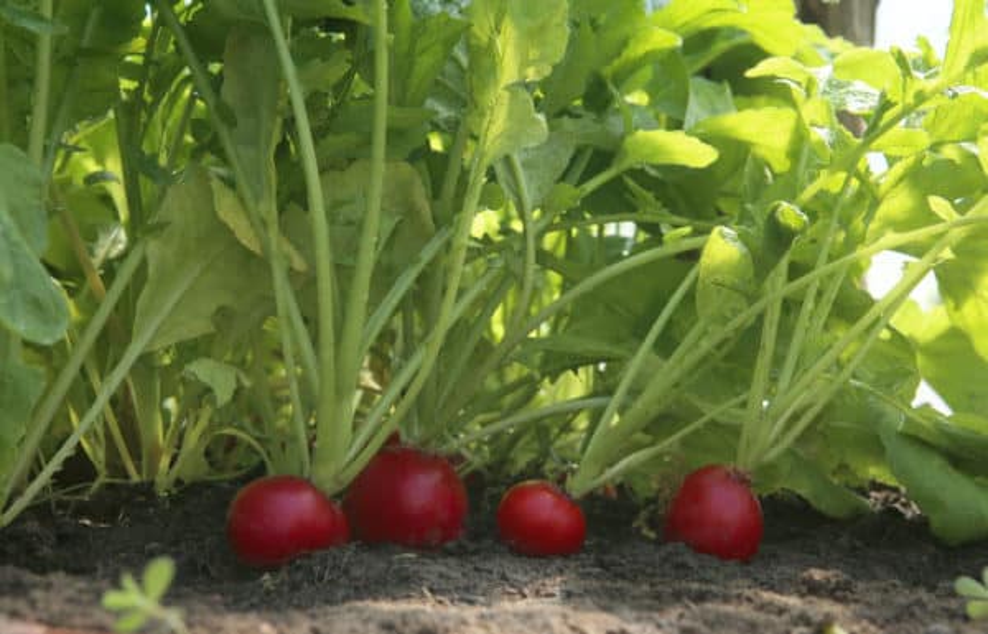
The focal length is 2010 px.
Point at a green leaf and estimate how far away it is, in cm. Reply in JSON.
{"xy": [196, 265], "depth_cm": 55.7}
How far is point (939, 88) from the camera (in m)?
0.56
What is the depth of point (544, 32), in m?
0.52
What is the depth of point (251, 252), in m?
0.57
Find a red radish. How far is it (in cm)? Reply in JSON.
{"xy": [282, 521], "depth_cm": 52.0}
